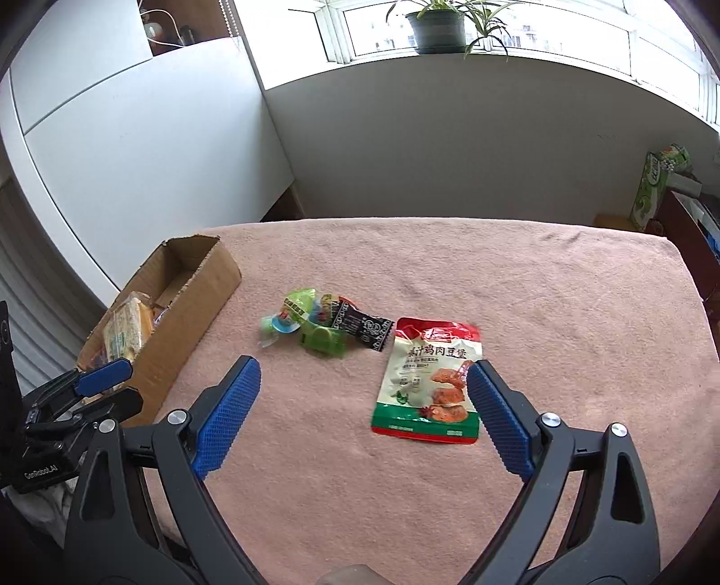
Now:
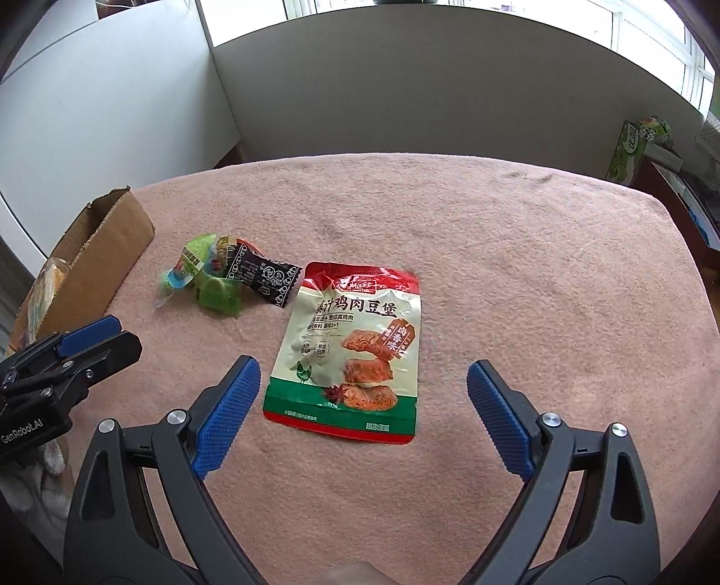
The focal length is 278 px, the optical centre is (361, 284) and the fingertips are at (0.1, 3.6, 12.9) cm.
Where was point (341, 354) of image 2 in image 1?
[430, 385]
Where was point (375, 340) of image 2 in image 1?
[453, 375]
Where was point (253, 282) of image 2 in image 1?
[356, 332]
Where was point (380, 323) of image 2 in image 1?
[456, 363]
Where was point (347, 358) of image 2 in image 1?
[434, 387]
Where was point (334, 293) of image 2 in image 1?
[422, 342]
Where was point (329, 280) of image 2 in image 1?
[417, 332]
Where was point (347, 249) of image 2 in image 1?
[425, 306]
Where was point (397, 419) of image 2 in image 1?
[467, 427]
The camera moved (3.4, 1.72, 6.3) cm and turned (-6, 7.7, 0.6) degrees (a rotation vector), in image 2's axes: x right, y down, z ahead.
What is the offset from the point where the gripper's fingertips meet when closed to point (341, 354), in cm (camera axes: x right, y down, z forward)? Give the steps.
Same point in image 1: (430, 385)
Lens distortion: too large to triangulate
Estimated depth ≈ 13.2 cm
Right of the camera = (x - centre x) × depth / focal length = (341 - 361) × 13.2 / 278 = -0.9 cm
Down from the camera = (y - centre y) × depth / focal length = (354 - 284) × 13.2 / 278 = 3.3 cm
Offset = (right, down, depth) - fingertips = (-0.9, 3.3, 13.2) - (0.1, 3.6, 12.9) = (-1.0, -0.3, 0.3) cm
If I closed now, would that point be between the fingertips? yes
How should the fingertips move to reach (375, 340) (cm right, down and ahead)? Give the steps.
Same point in image 1: (453, 375)
Lens distortion: too large to triangulate
Estimated depth ≈ 13.4 cm
Right of the camera = (x - centre x) × depth / focal length = (375 - 361) × 13.4 / 278 = 0.7 cm
Down from the camera = (y - centre y) × depth / focal length = (340 - 284) × 13.4 / 278 = 2.7 cm
Offset = (right, down, depth) - fingertips = (0.7, 2.7, 13.4) - (0.1, 3.6, 12.9) = (0.6, -0.9, 0.5) cm
If I closed now, would that point be between the fingertips? maybe
